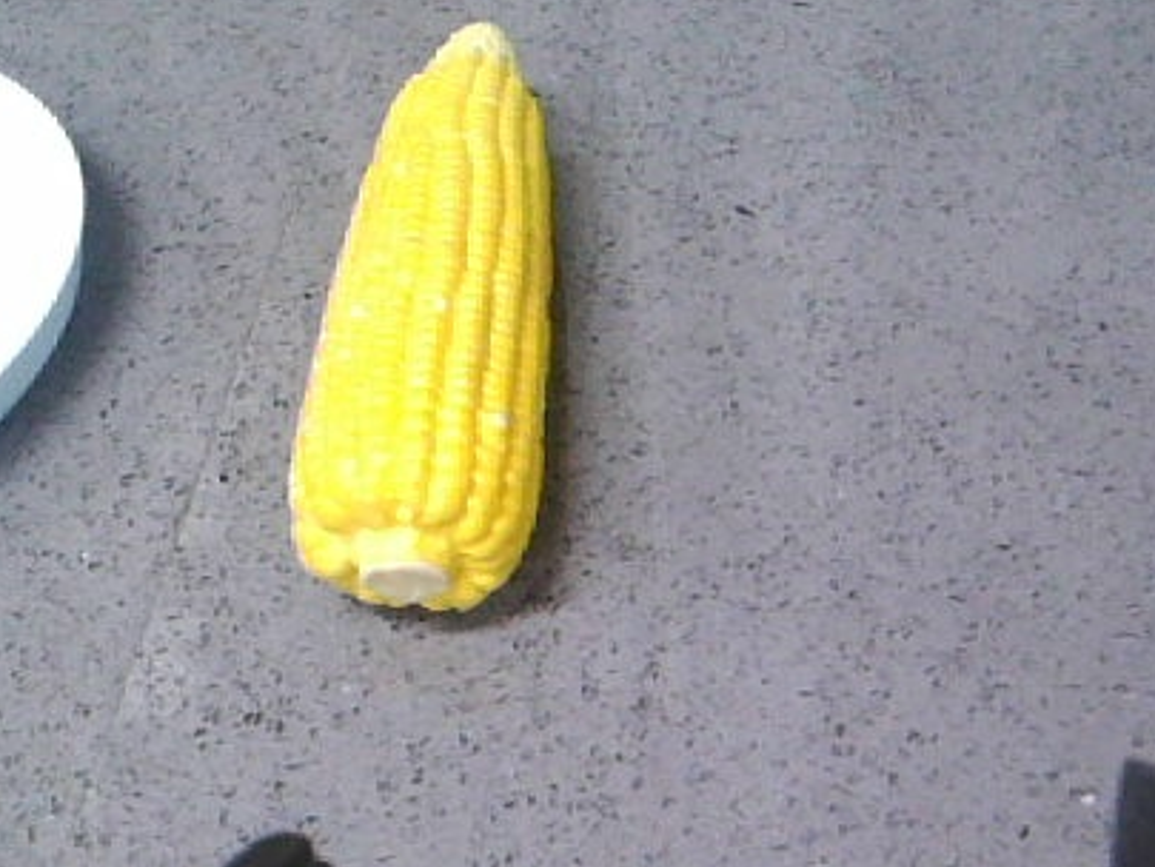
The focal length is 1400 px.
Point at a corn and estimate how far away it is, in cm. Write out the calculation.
Position in the image: (420, 423)
Opposite edges: (326, 302), (547, 327)
Apparent size = sqrt((547 - 326)^2 + (327 - 302)^2) = 222 px
Real size ≈ 4.8 cm
Depth = focal length * real size / apparent size = 1400 * 4.8 / 222 = 30.3 cm
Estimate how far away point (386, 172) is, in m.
0.33
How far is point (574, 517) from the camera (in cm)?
32.4
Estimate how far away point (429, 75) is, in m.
0.36
